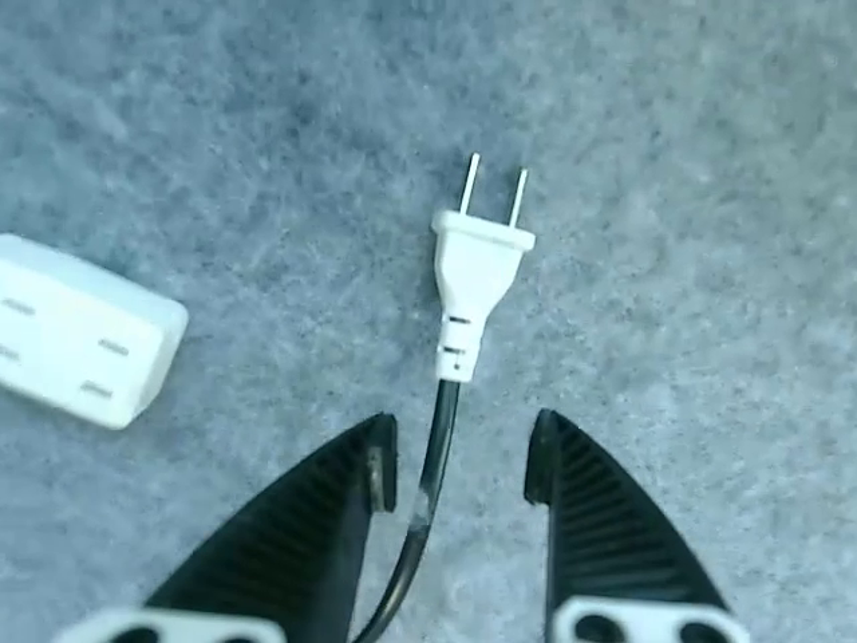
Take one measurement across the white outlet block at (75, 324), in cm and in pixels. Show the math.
True size ≈ 3.4 cm
Edges: (44, 401), (99, 267)
Apparent size = sqrt((99 - 44)^2 + (401 - 267)^2) = 145 px
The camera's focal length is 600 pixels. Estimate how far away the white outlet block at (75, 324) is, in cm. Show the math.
Distance from the camera = focal length * true size / apparent size = 600 * 3.4 / 145 = 14.1 cm
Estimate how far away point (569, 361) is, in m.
0.162
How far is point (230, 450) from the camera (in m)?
0.168
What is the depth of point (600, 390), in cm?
16.5
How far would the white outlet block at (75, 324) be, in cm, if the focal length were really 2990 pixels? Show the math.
Distance from the camera = focal length * true size / apparent size = 2990 * 3.4 / 145 = 70.1 cm
